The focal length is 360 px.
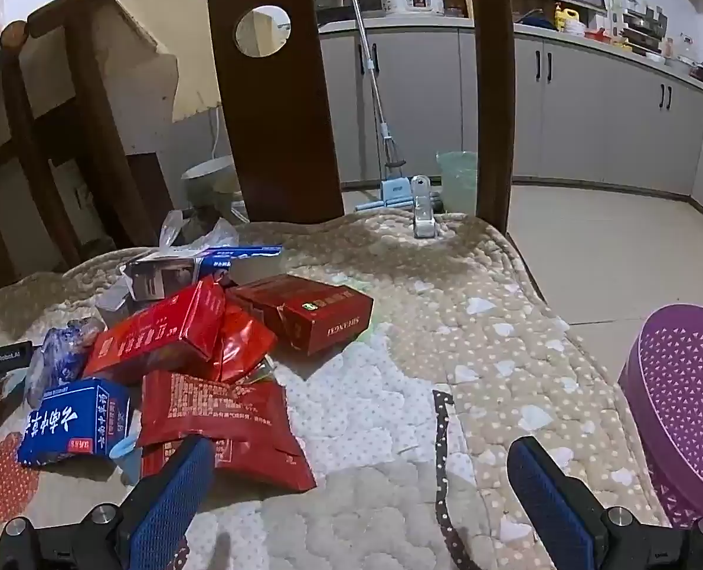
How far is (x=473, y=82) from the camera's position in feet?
4.16

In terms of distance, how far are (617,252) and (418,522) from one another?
4.333 ft

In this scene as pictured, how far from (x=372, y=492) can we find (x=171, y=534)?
10.7cm

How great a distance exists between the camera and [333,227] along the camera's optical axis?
33.2 centimetres

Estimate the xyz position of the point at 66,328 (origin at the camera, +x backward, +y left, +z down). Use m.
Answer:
(-0.223, 0.227, 0.025)

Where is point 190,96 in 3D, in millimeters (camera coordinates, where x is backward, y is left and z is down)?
(-429, 225, -275)

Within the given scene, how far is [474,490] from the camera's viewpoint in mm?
141

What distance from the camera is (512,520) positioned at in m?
0.12

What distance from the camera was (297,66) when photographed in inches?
10.21

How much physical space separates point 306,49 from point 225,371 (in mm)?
252

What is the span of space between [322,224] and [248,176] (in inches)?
3.29

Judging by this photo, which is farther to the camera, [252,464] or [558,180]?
[558,180]

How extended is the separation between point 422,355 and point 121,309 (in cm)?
24.5

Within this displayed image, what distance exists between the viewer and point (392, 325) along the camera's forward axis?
0.801 feet

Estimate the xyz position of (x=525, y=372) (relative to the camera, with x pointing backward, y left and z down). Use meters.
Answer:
(-0.190, -0.101, 0.049)

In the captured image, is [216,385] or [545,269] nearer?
[216,385]

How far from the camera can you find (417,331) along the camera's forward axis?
234 millimetres

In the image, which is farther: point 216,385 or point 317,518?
point 216,385

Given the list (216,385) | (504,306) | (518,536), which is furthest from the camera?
(504,306)

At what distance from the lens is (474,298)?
0.25 metres

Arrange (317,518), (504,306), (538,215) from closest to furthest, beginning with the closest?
(317,518) < (504,306) < (538,215)

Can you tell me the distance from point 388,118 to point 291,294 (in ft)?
4.44

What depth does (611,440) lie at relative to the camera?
0.14 metres
